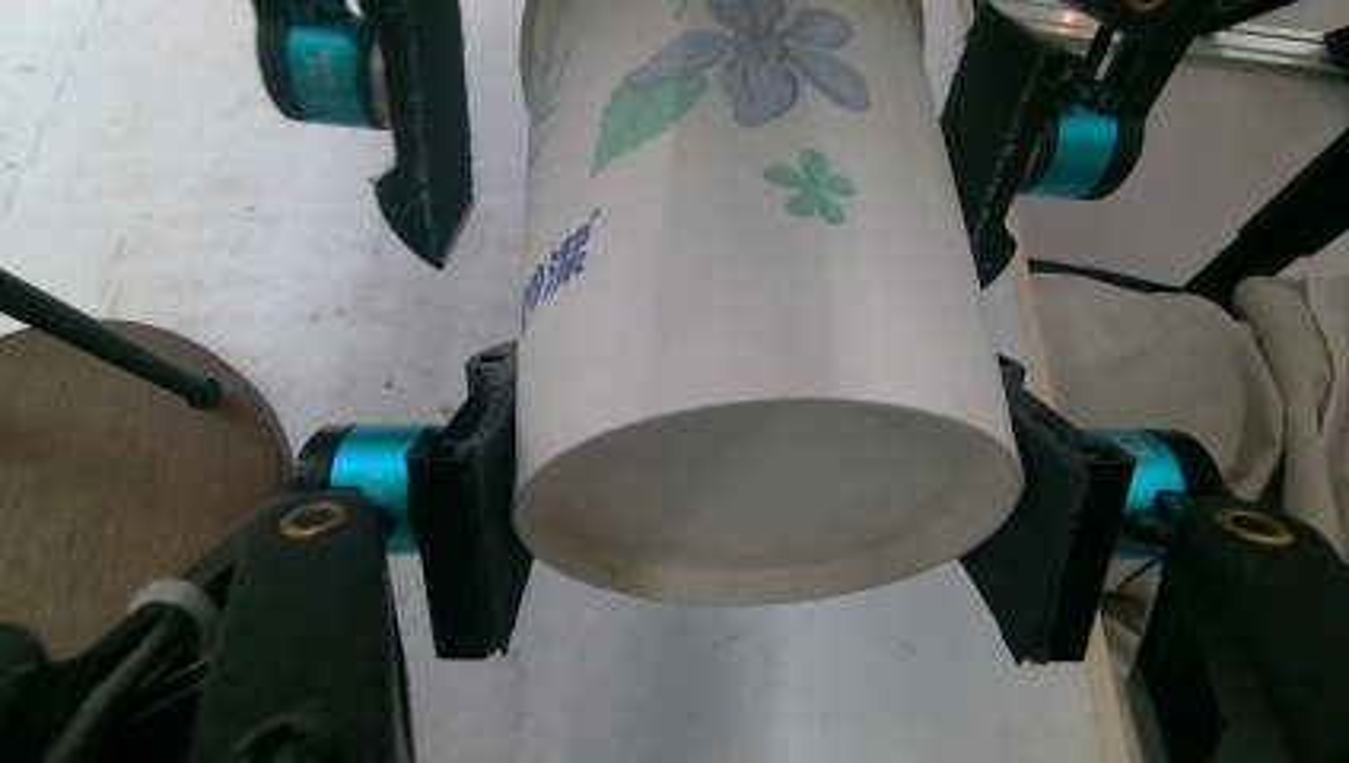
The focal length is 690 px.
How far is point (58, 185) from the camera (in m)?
0.204
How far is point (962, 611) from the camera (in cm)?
17.5
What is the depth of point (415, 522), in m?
0.072
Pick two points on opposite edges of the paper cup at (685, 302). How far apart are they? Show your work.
Actual size ≈ 4.4 cm
Edge pixels: (523, 302), (978, 302)
Size in pixels = 978 − 523 = 455 px
